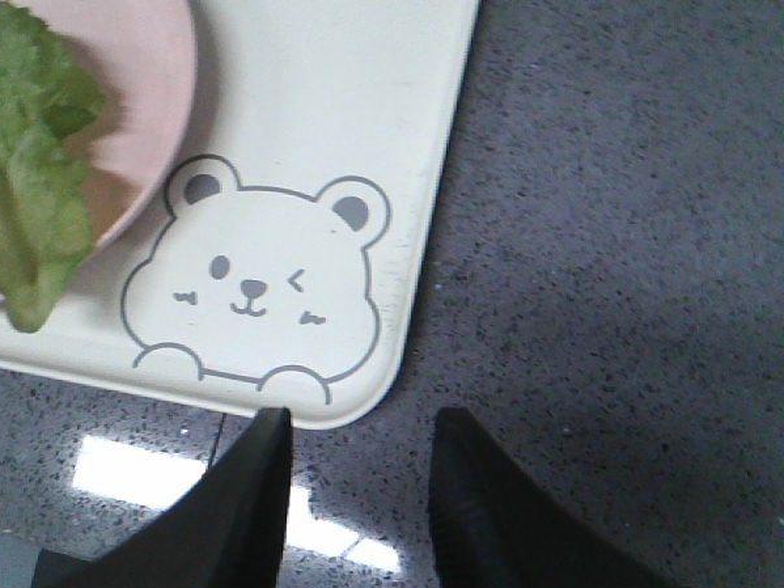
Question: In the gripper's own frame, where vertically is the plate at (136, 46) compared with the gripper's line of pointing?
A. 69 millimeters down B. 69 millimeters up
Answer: B.

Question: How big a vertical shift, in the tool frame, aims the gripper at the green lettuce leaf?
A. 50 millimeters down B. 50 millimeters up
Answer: B.

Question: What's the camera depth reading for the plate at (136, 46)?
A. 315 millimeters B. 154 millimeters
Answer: A.

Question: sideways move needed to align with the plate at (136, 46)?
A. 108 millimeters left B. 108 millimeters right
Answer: A.

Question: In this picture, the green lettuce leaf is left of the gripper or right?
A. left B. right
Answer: A.

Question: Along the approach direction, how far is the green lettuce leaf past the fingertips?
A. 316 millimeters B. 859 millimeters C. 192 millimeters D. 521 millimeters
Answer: C.

